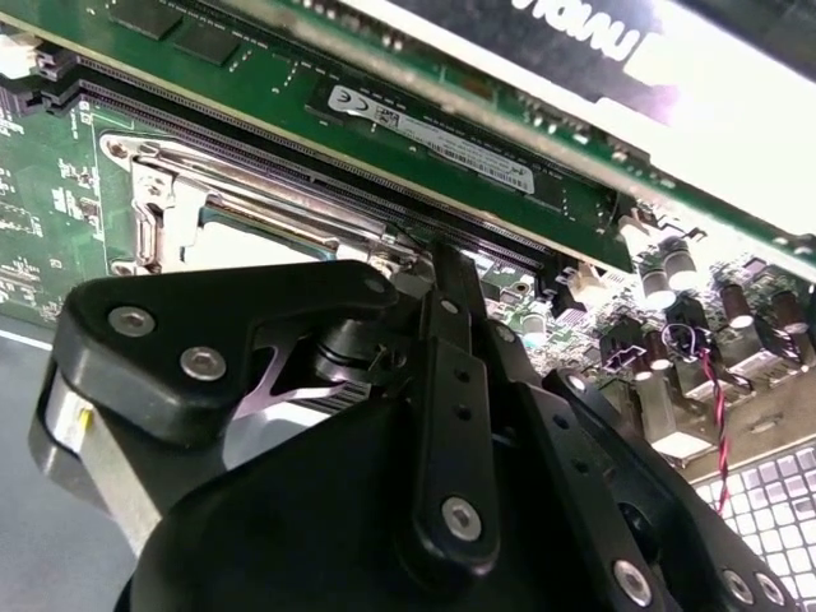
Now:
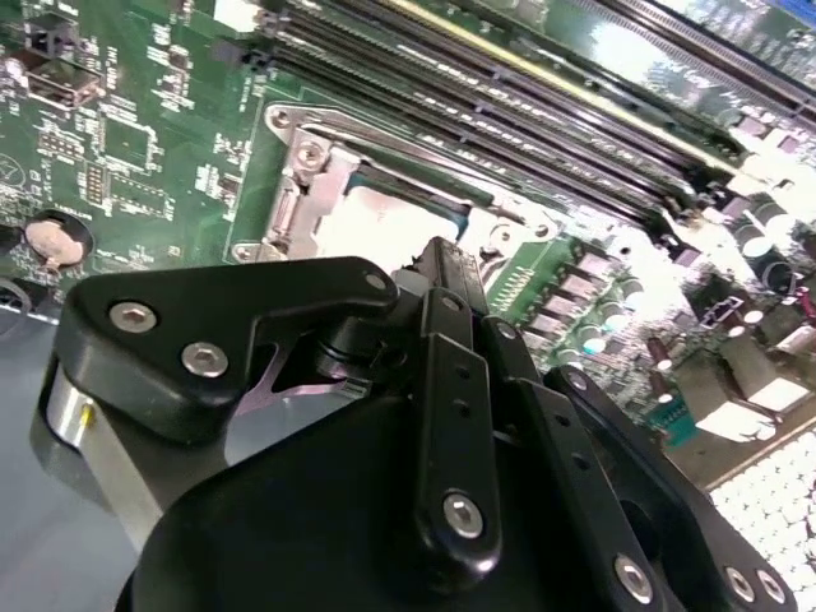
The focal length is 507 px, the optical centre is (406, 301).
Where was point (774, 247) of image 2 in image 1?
[688, 295]
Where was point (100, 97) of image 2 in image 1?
out of view
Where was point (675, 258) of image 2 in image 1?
[556, 315]
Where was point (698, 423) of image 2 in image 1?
hidden
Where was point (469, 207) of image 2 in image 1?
[337, 243]
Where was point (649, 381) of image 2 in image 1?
hidden
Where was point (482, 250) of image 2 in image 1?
hidden
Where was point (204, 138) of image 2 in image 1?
[47, 162]
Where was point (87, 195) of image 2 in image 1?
out of view
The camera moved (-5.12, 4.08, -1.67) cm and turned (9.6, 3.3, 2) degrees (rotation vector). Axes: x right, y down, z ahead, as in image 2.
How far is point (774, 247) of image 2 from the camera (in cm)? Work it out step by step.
Match in image 1: (688, 295)
Lens distortion: small
With the camera's turn undone = (688, 295) rotated by (-9.6, -3.3, -2) degrees = (655, 370)
Disparity in y = 370 - 247 = 123 px
Pixels from centre = 370 - 301 = 69 px
Depth = (focal length × move down - pixels from centre × move ahead) / disparity = (507 × 4.08 - 69 × (-1.67)) / 123 = (2068.56 - (-115.23)) / 123 = 2183.79 / 123 = 17.8 cm
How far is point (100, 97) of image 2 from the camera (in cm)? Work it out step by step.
Match in image 1: out of view, so can't triangulate
Estimated depth ≈ 15.8 cm
